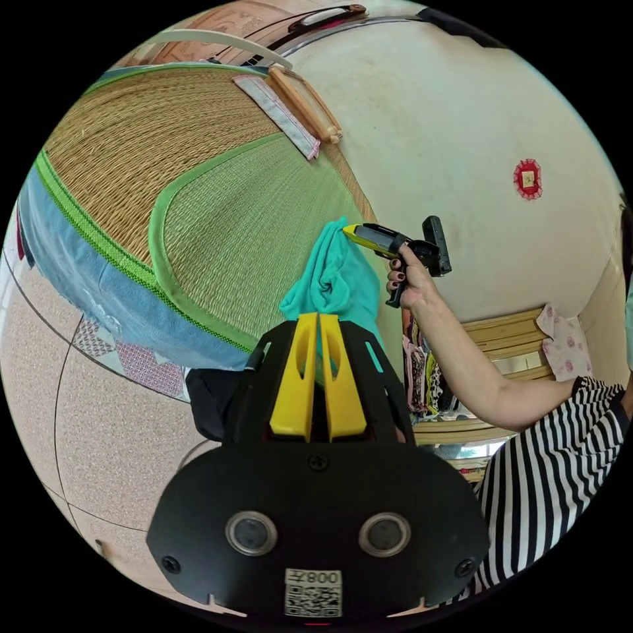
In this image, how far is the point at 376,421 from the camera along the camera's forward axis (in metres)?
0.063

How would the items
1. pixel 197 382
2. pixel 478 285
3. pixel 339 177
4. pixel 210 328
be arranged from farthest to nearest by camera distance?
pixel 478 285, pixel 339 177, pixel 197 382, pixel 210 328

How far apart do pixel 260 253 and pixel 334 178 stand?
0.597 metres

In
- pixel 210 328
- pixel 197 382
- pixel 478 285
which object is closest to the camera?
pixel 210 328

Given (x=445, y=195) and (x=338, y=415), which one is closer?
(x=338, y=415)

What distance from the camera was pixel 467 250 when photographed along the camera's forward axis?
3.502 feet

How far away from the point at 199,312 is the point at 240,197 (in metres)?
0.179

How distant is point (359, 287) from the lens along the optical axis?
1.608 ft

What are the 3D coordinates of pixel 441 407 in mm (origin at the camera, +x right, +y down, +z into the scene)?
(988, 690, 1214)

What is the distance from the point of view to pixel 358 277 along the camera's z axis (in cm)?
48.9

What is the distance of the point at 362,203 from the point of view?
848 millimetres

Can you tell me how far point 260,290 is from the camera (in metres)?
0.238

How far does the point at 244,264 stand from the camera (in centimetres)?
22.0

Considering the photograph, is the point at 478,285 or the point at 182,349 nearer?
the point at 182,349

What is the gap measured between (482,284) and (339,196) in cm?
156.6

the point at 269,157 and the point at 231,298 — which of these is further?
the point at 269,157

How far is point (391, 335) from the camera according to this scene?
86.2cm

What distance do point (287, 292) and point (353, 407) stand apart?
239 mm

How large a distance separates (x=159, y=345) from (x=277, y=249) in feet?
0.729

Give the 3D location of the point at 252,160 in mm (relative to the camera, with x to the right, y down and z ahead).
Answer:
(-121, -290, 244)

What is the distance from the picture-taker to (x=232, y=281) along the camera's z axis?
200 mm

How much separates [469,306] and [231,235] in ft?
7.028

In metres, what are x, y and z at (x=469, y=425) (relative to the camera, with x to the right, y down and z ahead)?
(1.445, 0.990, 1.255)
